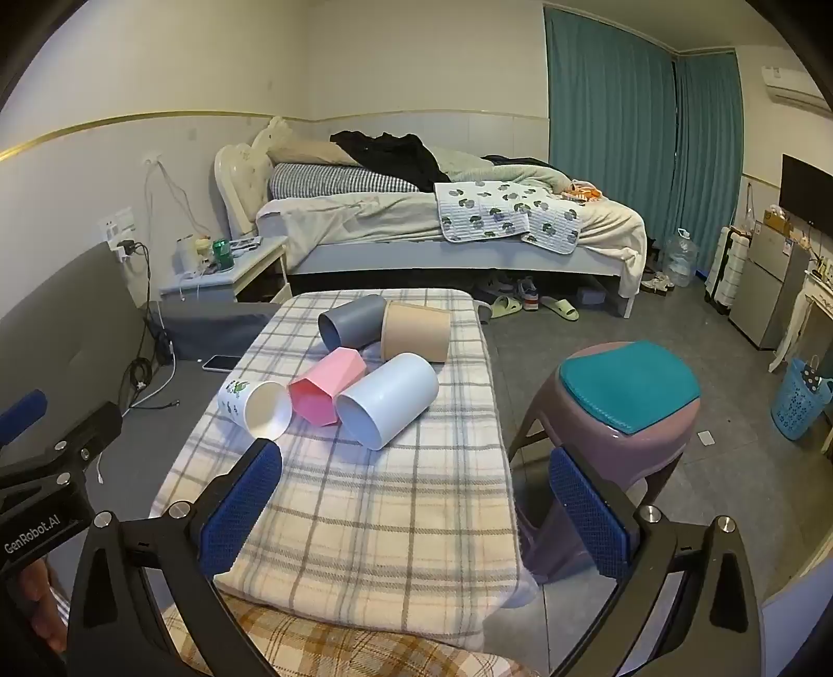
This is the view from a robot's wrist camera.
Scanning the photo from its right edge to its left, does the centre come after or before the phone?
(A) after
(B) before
B
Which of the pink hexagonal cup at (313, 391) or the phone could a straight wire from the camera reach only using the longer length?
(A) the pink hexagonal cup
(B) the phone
B
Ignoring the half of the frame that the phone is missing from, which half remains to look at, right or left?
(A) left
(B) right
A
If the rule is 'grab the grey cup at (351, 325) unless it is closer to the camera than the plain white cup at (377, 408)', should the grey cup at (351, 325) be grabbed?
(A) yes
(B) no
A
